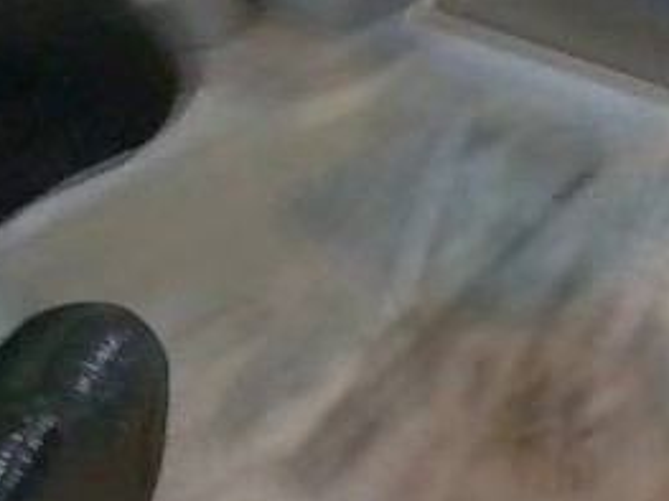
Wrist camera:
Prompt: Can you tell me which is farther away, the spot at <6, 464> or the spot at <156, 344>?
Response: the spot at <156, 344>

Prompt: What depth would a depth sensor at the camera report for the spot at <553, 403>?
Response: about 113.1 cm

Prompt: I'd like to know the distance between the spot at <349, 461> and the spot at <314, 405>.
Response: about 9.6 cm

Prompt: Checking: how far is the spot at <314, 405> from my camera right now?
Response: about 117.0 cm

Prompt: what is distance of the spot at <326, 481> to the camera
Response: about 107.8 cm

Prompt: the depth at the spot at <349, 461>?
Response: about 109.8 cm

